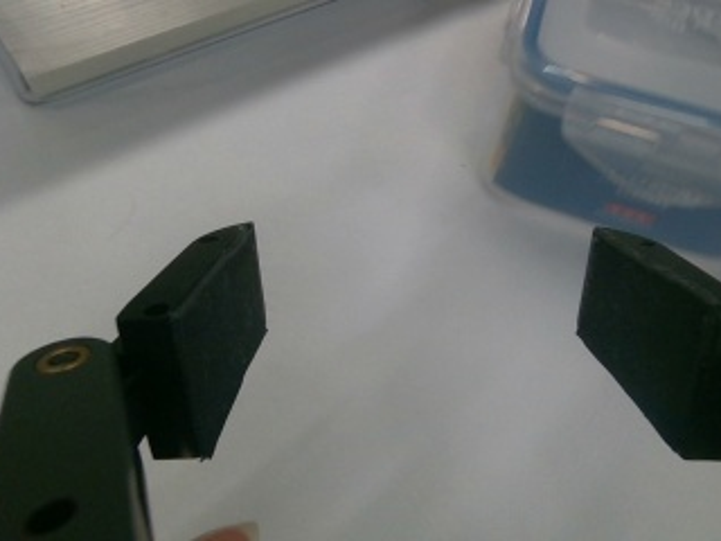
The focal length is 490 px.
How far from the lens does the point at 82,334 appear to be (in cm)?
16.5

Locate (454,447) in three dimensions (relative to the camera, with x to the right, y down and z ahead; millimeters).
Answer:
(29, 55, 151)

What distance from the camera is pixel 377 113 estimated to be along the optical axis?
229 mm

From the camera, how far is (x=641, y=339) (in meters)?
0.086

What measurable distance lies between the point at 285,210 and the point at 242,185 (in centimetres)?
2.1

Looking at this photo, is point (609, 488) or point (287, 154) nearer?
point (609, 488)

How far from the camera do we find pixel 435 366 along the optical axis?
16.5 cm

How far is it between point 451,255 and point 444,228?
1.3 centimetres

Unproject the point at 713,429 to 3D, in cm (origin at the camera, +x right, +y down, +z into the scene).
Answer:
(5.6, 2.5, 7.4)

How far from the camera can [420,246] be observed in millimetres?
191

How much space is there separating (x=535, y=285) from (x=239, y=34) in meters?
0.192

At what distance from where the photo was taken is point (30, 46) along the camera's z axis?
0.713 ft

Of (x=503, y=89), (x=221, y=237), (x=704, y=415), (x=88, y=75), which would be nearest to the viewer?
(x=704, y=415)

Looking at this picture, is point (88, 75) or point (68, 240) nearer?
point (68, 240)

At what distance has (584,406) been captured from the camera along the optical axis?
0.525 feet

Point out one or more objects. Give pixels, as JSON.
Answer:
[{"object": "box", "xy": [690, 125]}]

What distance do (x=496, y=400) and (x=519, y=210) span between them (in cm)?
8.4

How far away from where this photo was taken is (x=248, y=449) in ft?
0.487
